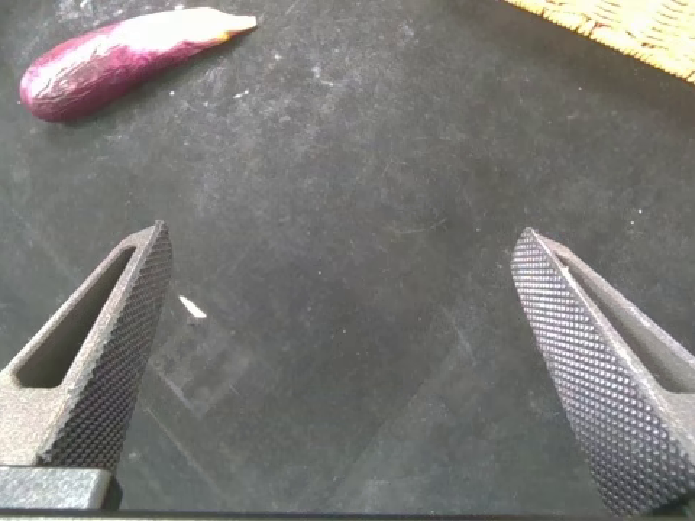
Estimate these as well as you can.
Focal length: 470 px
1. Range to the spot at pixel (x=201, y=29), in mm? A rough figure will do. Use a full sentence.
The spot at pixel (x=201, y=29) sits 318 mm from the camera.
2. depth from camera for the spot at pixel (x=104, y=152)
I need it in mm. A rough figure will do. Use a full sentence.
Measured from the camera, the spot at pixel (x=104, y=152) is 325 mm away.
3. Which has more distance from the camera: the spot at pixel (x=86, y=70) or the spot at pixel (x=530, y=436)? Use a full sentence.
In terms of distance to the camera, between the spot at pixel (x=530, y=436) and the spot at pixel (x=86, y=70) the larger belongs to the spot at pixel (x=86, y=70).
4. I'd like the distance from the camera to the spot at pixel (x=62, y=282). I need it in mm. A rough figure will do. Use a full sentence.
From the lens, the spot at pixel (x=62, y=282) is about 303 mm away.
